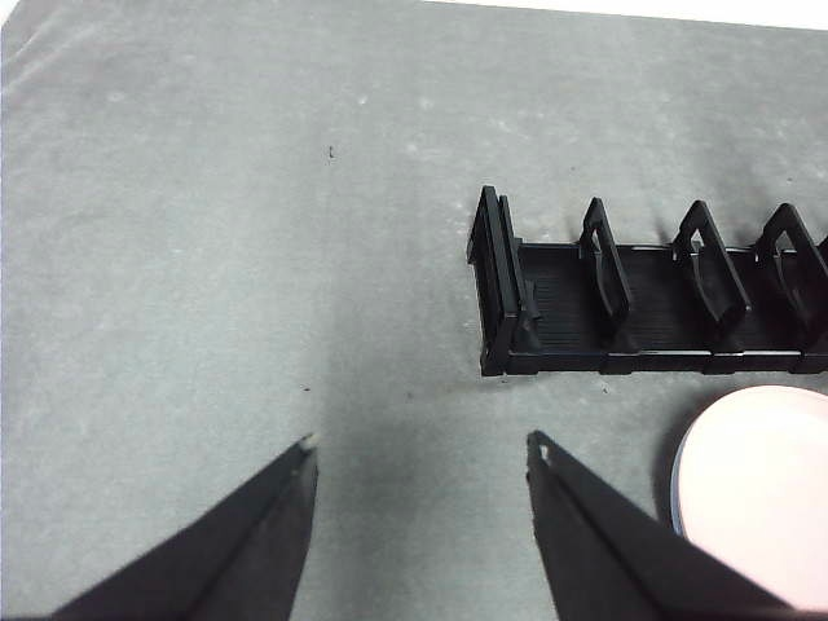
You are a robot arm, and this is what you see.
Q1. In the photo, does the black rack near x=602, y=304 appear to the left of the hand? Reply YES or NO.
A1. NO

Q2. How far should the end effector advance along its axis to be level with the black rack near x=602, y=304?
A2. 30.8 cm or so.

